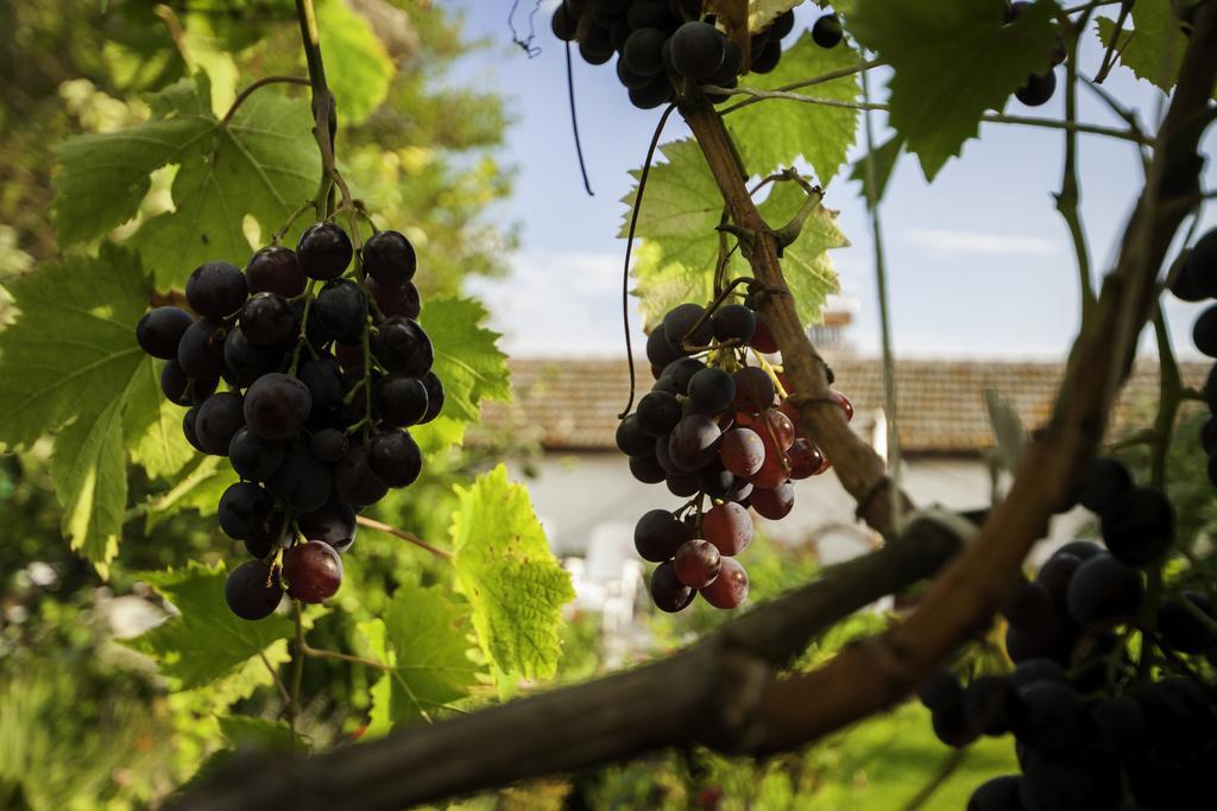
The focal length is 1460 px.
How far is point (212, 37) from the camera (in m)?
0.856
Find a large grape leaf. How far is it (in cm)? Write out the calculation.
Position in the image: (201, 184)
Edges: (52, 208), (315, 147)
Size in the image = sqrt((315 - 52)^2 + (208 - 147)^2) = 270 px
Physical size ≈ 12.6 cm
Depth = focal length * physical size / size in the image = 1460 * 12.6 / 270 = 68.1 cm
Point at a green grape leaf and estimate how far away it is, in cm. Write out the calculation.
Position in the image: (508, 576)
Edges: (484, 474), (535, 676)
Size in the image = sqrt((535 - 484)^2 + (676 - 474)^2) = 208 px
Physical size ≈ 8.9 cm
Depth = focal length * physical size / size in the image = 1460 * 8.9 / 208 = 62.5 cm
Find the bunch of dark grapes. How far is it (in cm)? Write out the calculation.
Position in the image: (300, 398)
Edges: (273, 609), (314, 226)
Size in the image = sqrt((314 - 273)^2 + (609 - 226)^2) = 385 px
Physical size ≈ 13.4 cm
Depth = focal length * physical size / size in the image = 1460 * 13.4 / 385 = 50.8 cm
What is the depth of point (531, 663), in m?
0.608
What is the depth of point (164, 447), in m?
0.654
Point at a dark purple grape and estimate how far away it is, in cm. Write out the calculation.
Position in the image: (1104, 591)
Edges: (1069, 603), (1141, 577)
Size in the image = sqrt((1141 - 1069)^2 + (603 - 577)^2) = 77 px
Physical size ≈ 2.0 cm
Depth = focal length * physical size / size in the image = 1460 * 2.0 / 77 = 37.9 cm
